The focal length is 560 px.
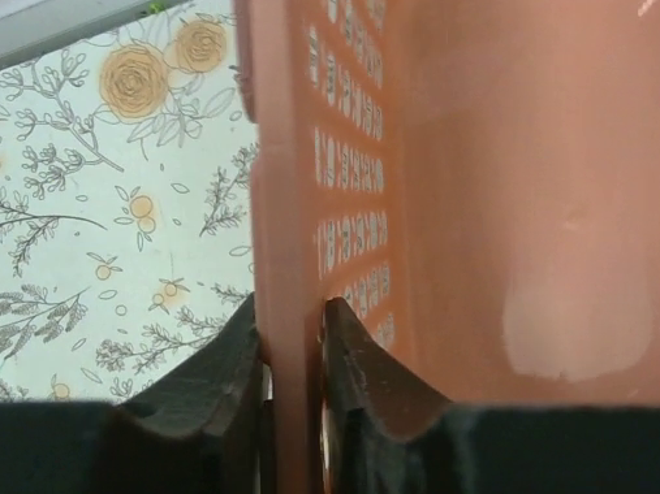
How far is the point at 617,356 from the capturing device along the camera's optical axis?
25.7 centimetres

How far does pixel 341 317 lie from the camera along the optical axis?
11.9cm

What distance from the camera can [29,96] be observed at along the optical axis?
297mm

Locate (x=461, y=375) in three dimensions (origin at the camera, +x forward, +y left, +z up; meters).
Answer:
(0.263, -0.060, -0.059)

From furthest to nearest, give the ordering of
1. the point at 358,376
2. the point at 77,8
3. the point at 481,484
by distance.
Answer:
the point at 77,8, the point at 358,376, the point at 481,484

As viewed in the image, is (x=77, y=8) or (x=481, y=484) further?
(x=77, y=8)

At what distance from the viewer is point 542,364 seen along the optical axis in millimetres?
260

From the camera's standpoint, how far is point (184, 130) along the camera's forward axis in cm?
28.5

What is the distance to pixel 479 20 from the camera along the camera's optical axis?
0.835 feet

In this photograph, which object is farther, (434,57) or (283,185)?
(434,57)

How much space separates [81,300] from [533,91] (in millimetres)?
251

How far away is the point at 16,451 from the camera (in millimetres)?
32

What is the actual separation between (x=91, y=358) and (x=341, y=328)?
234 mm

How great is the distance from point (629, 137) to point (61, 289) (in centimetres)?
29.2

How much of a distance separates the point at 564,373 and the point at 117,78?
263 mm

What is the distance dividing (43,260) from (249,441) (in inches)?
10.19

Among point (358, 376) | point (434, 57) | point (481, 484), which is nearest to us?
point (481, 484)

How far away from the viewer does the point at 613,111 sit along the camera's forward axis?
252 mm

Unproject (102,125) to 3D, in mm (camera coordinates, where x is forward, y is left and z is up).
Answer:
(292, 122, 65)

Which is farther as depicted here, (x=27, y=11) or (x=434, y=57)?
(x=27, y=11)

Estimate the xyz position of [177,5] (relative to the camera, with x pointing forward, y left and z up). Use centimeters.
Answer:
(28.1, 7.8, 12.3)

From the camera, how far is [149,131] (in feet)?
0.946

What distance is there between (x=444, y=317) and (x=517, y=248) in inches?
1.78
